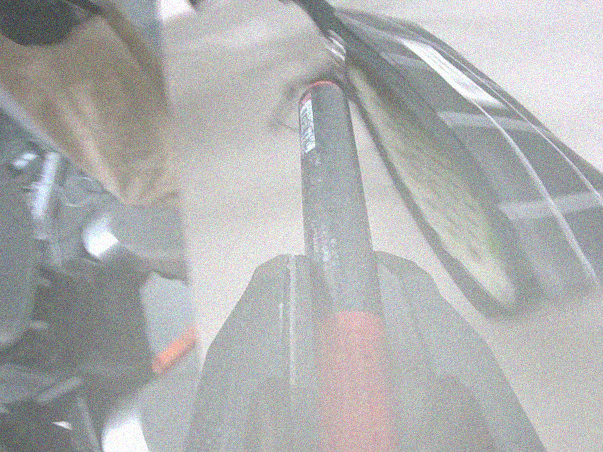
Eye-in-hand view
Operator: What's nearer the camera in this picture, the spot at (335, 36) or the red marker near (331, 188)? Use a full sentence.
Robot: Measured from the camera, the closer of the spot at (335, 36) and the red marker near (331, 188) is the red marker near (331, 188).
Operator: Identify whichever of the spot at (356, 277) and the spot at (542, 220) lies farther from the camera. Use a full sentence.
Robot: Depth comparison of the spot at (356, 277) and the spot at (542, 220): the farther is the spot at (542, 220).
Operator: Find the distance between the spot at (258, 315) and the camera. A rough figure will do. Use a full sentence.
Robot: The depth of the spot at (258, 315) is 3 inches.
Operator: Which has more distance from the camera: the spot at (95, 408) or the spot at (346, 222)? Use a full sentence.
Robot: Between the spot at (346, 222) and the spot at (95, 408), the greater distance from the camera belongs to the spot at (95, 408).
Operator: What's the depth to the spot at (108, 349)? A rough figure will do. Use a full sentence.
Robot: The spot at (108, 349) lies at roughly 13 inches from the camera.
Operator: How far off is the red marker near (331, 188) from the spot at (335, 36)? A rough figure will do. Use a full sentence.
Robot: The spot at (335, 36) and the red marker near (331, 188) sit about 4 inches from each other.
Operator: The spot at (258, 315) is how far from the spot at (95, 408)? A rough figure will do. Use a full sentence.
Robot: A straight line from the spot at (95, 408) to the spot at (258, 315) would be 13 inches long.
